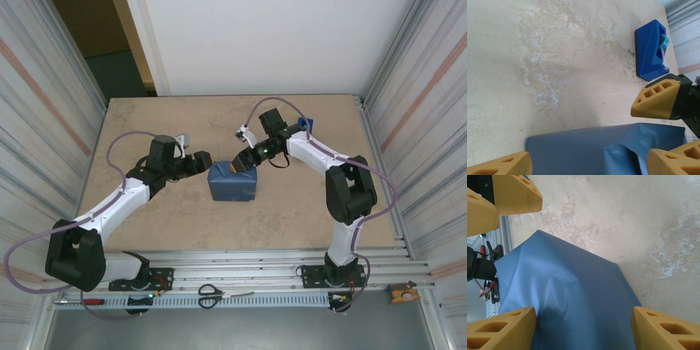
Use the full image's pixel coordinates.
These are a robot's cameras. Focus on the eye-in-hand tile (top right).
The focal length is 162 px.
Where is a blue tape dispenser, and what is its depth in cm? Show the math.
Position in the image: (652, 51)
Edge pixels: (635, 51), (666, 49)
Size in the image = sqrt((666 - 635)^2 + (51 - 49)^2) = 31 px
Physical size ≈ 8.2 cm
Distance from the camera = focal length * physical size / size in the image = 162 * 8.2 / 31 = 42.9 cm
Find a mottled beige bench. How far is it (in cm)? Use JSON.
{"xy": [518, 62], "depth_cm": 23.9}
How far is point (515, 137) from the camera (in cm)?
21.8
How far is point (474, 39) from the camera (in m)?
0.208
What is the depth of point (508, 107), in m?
0.219
